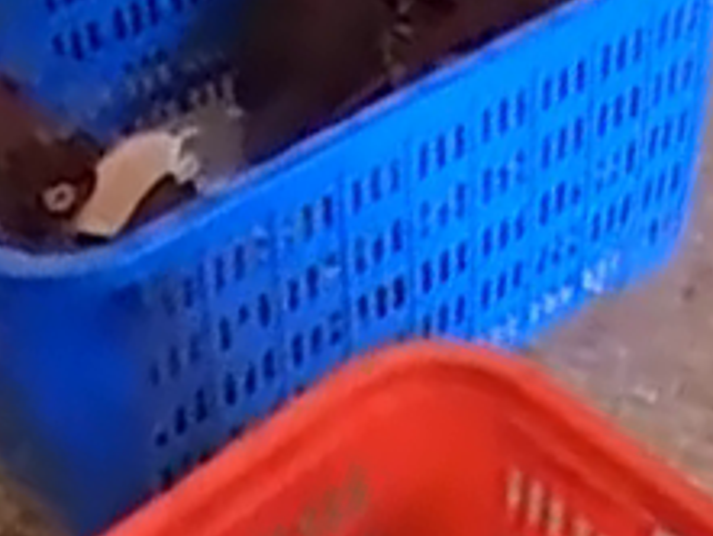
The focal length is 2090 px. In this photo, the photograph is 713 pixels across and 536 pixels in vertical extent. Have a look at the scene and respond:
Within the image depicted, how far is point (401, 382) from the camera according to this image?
3.698ft

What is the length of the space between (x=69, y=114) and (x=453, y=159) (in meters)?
0.41

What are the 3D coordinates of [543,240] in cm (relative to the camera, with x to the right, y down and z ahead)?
(13.5, -2.0, 150.7)

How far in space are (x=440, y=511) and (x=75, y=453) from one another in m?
0.29

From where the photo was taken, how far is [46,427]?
1.36 meters

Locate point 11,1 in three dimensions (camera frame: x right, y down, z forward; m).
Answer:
(-0.263, -0.204, 1.631)

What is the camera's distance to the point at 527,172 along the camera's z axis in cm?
144.6

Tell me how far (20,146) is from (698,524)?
65.7 centimetres

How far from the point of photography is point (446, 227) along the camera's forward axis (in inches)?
56.35

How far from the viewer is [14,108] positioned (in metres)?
1.55

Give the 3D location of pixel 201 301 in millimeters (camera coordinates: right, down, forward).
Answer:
(-95, 21, 1313)

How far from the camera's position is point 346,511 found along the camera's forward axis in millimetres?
1173

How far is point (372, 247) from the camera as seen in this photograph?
1.40 meters

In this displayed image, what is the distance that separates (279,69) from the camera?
1.66 m

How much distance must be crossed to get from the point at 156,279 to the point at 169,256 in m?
0.02

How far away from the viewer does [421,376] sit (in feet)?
3.71
